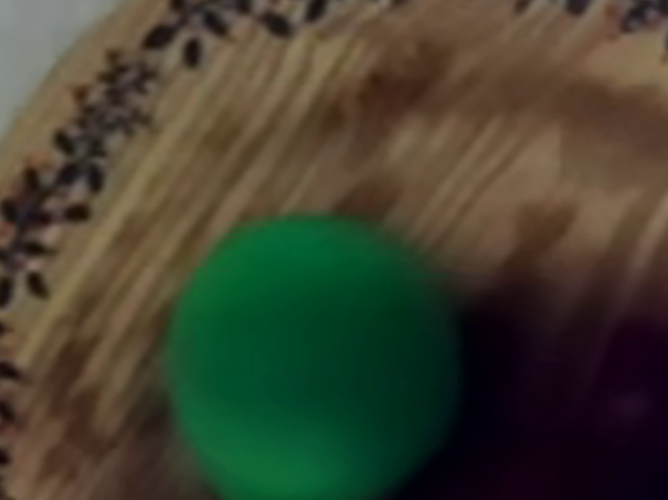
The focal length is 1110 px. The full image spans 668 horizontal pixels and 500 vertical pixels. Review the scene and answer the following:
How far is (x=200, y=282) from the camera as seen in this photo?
240 mm

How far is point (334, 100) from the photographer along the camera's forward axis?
283mm

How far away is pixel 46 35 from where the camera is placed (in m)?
0.308

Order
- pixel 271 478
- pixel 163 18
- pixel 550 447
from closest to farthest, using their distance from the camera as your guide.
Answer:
pixel 271 478
pixel 550 447
pixel 163 18

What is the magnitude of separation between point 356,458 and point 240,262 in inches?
1.93

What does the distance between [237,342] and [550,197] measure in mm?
93

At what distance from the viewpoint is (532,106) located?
0.273 meters

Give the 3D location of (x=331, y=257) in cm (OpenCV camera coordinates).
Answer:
(-0.1, 0.2, 23.4)

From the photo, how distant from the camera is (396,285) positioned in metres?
0.235

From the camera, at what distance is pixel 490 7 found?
0.270 m

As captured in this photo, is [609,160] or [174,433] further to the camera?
[174,433]

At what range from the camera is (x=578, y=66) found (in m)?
0.268

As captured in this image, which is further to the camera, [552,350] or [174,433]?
[174,433]

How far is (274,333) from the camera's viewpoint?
0.750 feet

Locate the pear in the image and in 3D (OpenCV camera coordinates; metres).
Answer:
(314, 373), at (-0.004, 0.026, 0.227)

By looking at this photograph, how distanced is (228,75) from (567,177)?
0.301 feet

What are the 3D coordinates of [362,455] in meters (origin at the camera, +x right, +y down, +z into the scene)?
(0.006, 0.044, 0.232)

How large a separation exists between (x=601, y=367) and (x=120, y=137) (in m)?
0.141
